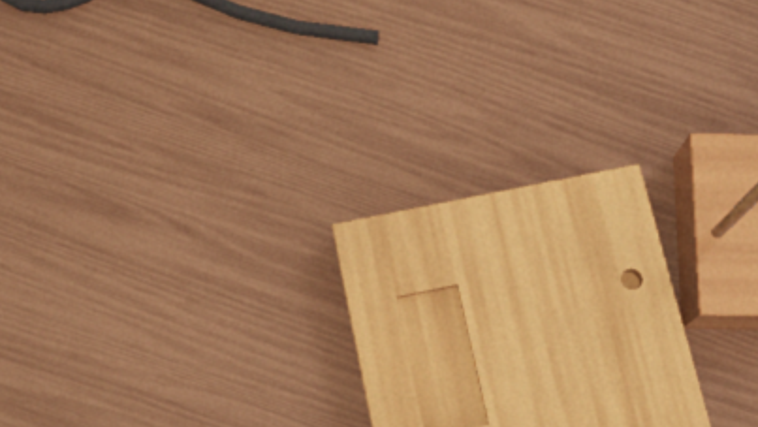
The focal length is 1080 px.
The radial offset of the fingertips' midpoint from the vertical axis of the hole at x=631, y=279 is 5.1 inches.
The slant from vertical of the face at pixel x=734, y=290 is 90°.
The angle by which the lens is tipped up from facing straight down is 17°.
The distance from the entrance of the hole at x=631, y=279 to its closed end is 0.2 inches.
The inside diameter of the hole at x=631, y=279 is 0.3 inches.
